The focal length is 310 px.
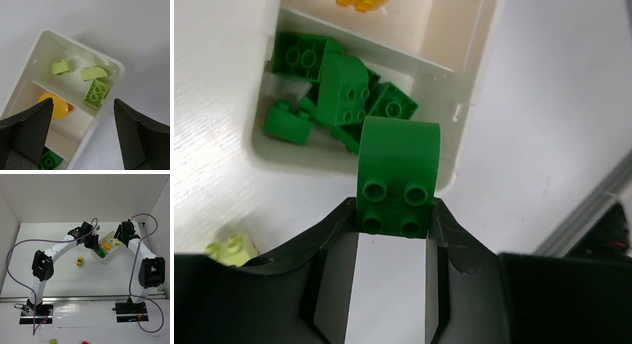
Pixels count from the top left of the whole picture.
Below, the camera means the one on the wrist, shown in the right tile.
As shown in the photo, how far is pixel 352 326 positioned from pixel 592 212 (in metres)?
0.39

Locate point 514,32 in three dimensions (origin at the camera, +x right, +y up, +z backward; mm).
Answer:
(122, 152, -333)

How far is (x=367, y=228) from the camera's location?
0.13m

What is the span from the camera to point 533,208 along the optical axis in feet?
1.33

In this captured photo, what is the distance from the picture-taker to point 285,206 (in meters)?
0.27

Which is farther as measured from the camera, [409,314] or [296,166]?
[409,314]

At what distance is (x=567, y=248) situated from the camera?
45.0 cm

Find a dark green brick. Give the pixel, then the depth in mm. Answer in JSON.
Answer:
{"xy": [397, 176], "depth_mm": 122}

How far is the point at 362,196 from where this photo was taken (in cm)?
12.5

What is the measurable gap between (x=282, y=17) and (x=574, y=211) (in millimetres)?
447

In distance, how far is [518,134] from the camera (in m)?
0.37

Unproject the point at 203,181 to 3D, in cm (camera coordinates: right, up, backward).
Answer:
(-15.5, -0.7, -23.4)

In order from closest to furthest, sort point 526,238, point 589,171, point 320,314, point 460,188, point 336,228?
point 320,314
point 336,228
point 460,188
point 526,238
point 589,171

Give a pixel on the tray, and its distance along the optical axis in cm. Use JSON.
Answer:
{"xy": [476, 59], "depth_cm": 21.6}

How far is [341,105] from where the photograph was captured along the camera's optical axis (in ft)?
0.69

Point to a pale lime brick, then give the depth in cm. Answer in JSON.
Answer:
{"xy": [233, 249], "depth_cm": 21.5}

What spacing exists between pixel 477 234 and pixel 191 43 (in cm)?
33.5

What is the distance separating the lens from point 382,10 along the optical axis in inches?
10.29

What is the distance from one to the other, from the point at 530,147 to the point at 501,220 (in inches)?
3.85

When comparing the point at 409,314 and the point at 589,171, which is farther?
the point at 589,171
